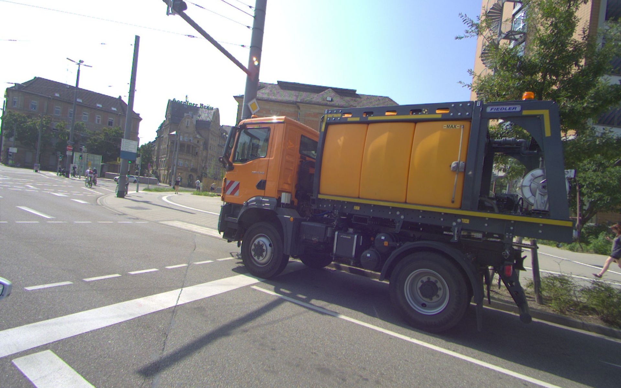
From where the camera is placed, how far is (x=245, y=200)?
633cm

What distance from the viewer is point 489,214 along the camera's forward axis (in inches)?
158

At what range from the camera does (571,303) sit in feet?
20.3

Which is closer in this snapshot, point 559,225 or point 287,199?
point 559,225

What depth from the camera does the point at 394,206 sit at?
4.67 m

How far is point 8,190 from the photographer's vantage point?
1678cm

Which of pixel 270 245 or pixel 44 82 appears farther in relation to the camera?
pixel 44 82

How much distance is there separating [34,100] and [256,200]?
8839 cm

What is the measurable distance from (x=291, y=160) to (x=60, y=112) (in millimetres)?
88871

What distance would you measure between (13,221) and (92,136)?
8270 cm

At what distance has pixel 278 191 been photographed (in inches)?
233

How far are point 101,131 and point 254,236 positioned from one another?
8913 centimetres

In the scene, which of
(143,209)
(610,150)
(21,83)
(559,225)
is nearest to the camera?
(559,225)

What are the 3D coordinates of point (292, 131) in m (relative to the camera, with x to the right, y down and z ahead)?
(-0.36, -1.32, 6.11)

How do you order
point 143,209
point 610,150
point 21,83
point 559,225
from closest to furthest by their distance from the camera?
point 559,225 → point 610,150 → point 143,209 → point 21,83

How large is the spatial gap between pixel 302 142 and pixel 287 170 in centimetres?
71

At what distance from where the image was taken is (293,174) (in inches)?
245

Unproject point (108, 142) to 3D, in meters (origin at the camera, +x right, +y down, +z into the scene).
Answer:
(-44.04, -12.65, 69.19)

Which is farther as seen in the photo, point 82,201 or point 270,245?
point 82,201

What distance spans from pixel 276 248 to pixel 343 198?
163 cm

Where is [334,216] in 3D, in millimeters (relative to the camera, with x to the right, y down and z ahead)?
(512, 308, 7276)

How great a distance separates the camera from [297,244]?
18.4ft

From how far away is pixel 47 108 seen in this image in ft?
231
